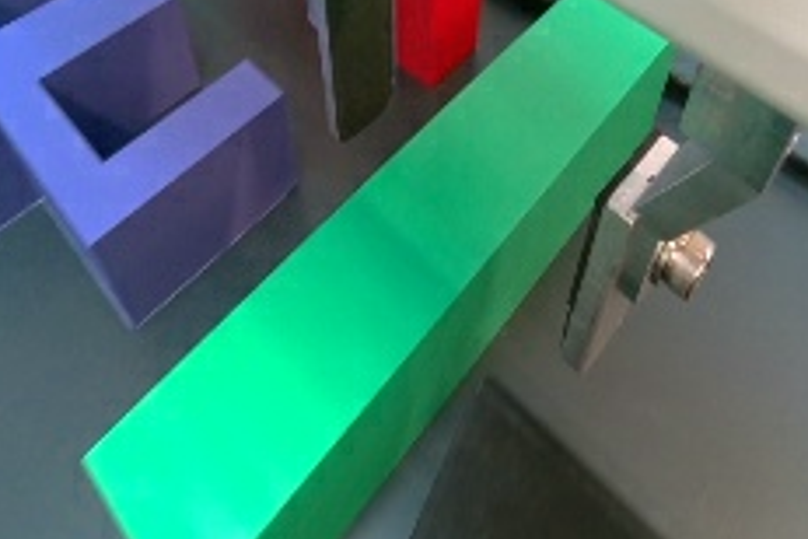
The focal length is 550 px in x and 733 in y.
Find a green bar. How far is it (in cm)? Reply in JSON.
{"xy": [232, 481], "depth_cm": 11.0}
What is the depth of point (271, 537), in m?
0.110
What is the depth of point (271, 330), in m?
0.126
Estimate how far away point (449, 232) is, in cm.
14.1
